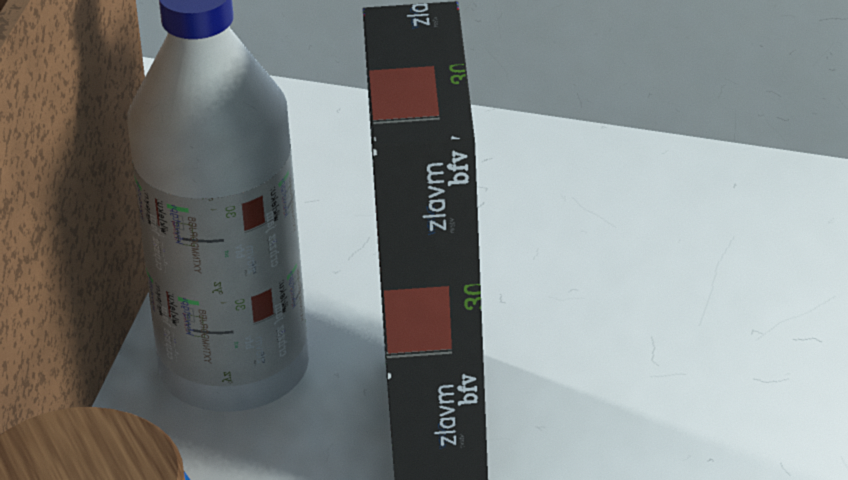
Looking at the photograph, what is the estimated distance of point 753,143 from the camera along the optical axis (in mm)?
1770

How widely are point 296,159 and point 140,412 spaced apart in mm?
192

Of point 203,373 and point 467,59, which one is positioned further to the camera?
point 467,59

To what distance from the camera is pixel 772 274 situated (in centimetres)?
142.2

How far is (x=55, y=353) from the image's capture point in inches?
51.71

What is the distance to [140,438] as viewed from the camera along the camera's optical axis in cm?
116.6

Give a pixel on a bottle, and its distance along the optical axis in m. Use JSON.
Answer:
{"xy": [218, 215], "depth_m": 1.295}

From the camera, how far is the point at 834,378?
1.365 m

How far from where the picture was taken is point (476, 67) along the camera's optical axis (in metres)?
1.795

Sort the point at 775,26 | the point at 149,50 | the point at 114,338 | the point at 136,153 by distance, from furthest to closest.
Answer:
the point at 149,50 > the point at 775,26 > the point at 114,338 > the point at 136,153

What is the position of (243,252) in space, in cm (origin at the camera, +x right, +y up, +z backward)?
(-7.7, -0.5, -131.0)

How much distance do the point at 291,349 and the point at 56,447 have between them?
21.5cm

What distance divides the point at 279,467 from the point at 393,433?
0.229 ft

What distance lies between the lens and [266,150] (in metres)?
1.288

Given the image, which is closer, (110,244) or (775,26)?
(110,244)

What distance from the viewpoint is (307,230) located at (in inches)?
57.56

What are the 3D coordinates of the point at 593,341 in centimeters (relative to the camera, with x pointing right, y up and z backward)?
(7.6, -4.6, -139.1)

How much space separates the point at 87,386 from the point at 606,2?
0.496 metres
